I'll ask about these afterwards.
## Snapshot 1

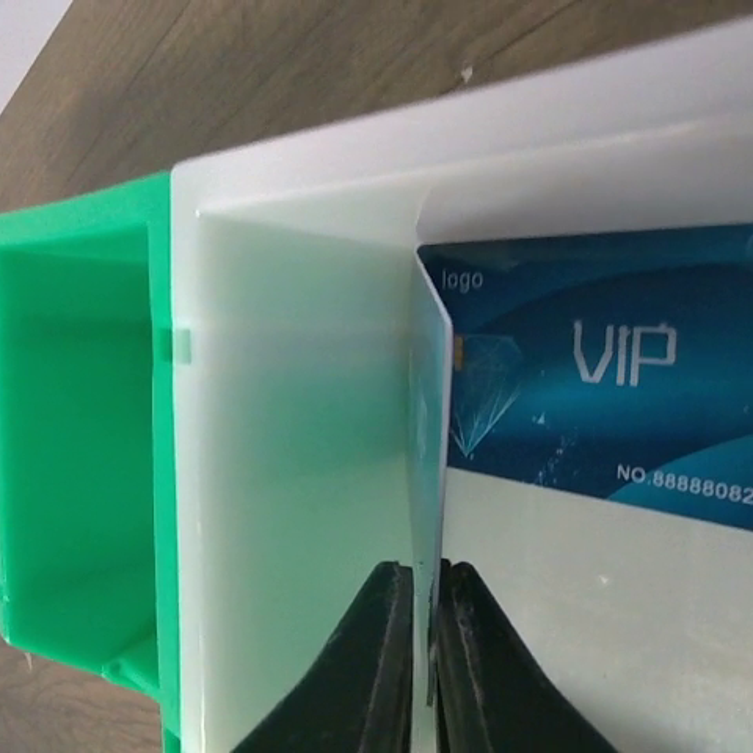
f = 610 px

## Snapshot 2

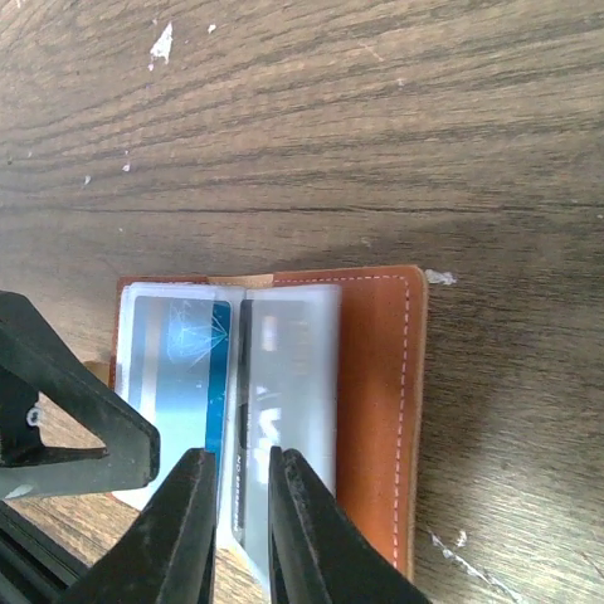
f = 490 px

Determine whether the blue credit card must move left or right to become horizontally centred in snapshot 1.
left
